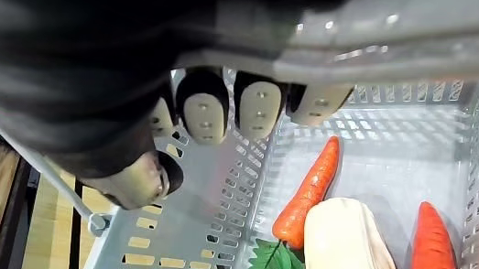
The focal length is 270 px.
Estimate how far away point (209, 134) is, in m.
0.10
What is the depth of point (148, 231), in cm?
20.0
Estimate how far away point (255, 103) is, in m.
0.09
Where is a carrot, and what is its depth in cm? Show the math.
Pixel: (288, 225)
Edges: (285, 241), (332, 136)
Size in pixels = √((332 − 285)² + (241 − 136)²) = 115 px
Actual size ≈ 12.1 cm
Depth = focal length × actual size / size in pixels = 270 × 12.1 / 115 = 28.4 cm
